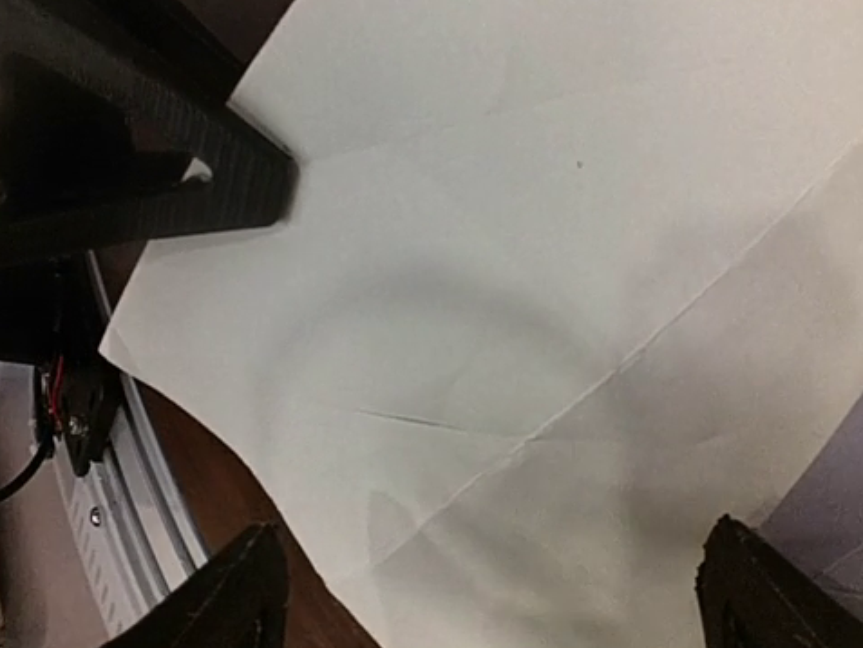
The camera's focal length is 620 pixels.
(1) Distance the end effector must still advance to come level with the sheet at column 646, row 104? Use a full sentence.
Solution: The approach-axis offset between the TCP and the sheet at column 646, row 104 is 5.3 cm.
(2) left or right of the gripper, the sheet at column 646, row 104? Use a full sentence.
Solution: Compared with the jaws, the sheet at column 646, row 104 is off to the right.
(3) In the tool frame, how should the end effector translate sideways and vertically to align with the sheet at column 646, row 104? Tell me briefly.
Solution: It's 3.0 cm to the right and 6.5 cm up.
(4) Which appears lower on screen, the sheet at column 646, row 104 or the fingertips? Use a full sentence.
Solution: In the image, the fingertips appear lower than the sheet at column 646, row 104.
